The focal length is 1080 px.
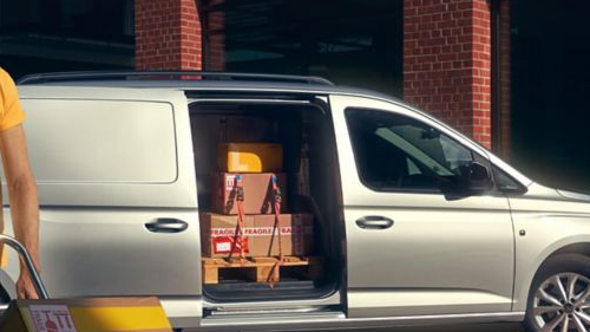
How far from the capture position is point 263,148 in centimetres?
792

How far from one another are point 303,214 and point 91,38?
76.2ft

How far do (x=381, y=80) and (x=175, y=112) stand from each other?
22.4 feet

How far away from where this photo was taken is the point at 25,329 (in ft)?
9.89

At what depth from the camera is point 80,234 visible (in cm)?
687

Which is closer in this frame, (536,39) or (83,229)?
(83,229)

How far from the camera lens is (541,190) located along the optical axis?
26.2 feet

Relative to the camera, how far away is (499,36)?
11.9m

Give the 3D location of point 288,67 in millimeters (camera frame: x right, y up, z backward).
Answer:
(-86, 1292, -14190)

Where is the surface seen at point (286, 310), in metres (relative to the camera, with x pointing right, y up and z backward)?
(-0.06, -0.98, -7.29)

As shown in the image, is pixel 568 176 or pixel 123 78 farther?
pixel 568 176

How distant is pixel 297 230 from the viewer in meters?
7.75

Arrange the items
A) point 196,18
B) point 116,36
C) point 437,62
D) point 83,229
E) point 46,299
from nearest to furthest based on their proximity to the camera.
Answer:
point 46,299 → point 83,229 → point 437,62 → point 196,18 → point 116,36

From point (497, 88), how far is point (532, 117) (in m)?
0.59

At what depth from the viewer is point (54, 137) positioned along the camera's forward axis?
22.8 ft

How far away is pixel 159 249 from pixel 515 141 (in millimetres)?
6161

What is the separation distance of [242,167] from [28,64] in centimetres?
2340

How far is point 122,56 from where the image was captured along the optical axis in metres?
31.5

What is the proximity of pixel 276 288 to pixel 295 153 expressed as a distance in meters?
1.20

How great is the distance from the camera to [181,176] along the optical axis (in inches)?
281

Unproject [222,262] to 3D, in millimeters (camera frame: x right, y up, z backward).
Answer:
(-506, -675, -7489)

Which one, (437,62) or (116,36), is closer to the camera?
(437,62)

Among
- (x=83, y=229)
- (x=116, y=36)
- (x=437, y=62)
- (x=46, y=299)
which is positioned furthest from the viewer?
(x=116, y=36)
